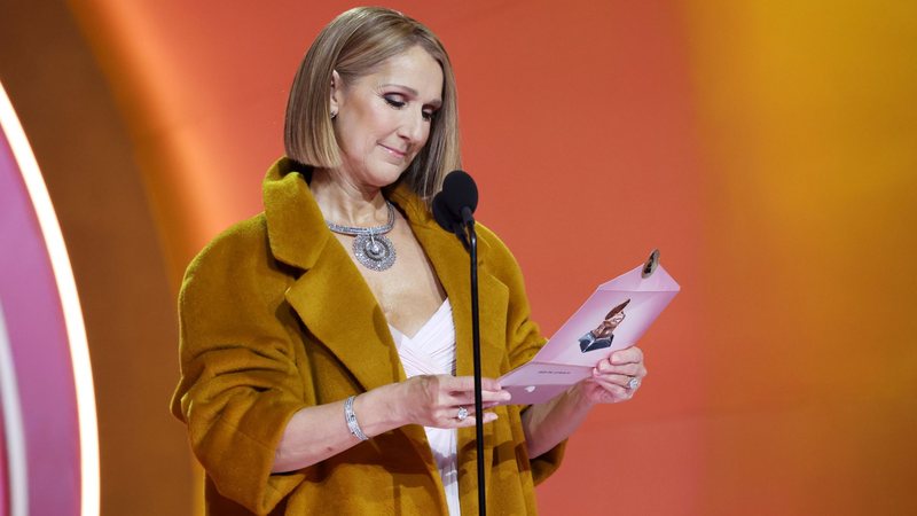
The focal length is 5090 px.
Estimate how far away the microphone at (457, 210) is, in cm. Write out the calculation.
Opposite edges: (457, 169), (467, 250)
Physical span across the line of sight ≈ 10.0 cm
Span in pixels = sqrt((467 - 457)^2 + (250 - 169)^2) = 82 px
Depth = focal length * physical span / span in pixels = 5090 * 10.0 / 82 = 620.7 cm
